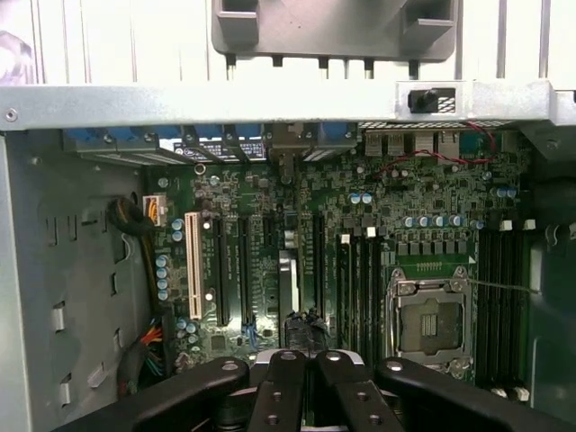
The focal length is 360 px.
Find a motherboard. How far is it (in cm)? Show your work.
Pixel: (361, 252)
Edge pixels: (155, 252), (521, 258)
Span in the image = √((521 − 155)² + (258 − 252)²) = 366 px
Actual span ≈ 31.2 cm
Distance = focal length × actual span / span in the image = 360 × 31.2 / 366 = 30.7 cm
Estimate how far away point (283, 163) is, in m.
0.26
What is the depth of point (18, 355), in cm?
14.9
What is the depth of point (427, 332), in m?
0.31
